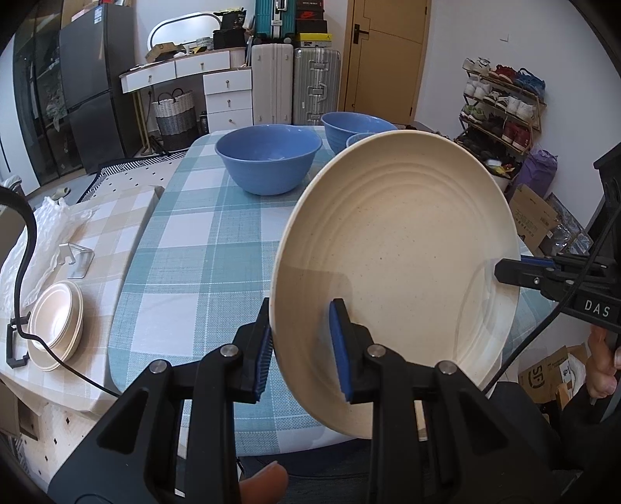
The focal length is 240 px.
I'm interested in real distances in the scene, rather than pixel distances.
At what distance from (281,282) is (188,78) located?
8.418 feet

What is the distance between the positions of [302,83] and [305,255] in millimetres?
2239

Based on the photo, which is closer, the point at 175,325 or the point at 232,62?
the point at 175,325

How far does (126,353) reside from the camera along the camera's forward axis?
0.230 metres

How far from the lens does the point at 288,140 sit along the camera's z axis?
0.507 meters

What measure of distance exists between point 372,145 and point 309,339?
0.399ft

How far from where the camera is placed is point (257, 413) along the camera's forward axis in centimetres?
20.9

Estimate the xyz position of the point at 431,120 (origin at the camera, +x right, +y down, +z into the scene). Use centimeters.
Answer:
(164.1, -158.9, 248.1)

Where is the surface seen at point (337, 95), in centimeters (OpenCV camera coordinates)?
(32.0, -144.2, 199.3)

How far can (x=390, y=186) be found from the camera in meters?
0.148

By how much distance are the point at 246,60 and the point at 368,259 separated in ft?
7.460

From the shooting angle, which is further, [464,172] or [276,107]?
[276,107]

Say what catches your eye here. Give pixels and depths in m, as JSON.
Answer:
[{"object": "desk", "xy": [202, 271], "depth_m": 0.341}, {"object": "cream plate", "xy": [395, 264], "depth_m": 0.158}]

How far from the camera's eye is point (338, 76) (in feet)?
6.007

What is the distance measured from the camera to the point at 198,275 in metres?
0.334

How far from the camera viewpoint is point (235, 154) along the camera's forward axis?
0.493m

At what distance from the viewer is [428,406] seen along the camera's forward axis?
0.209 feet
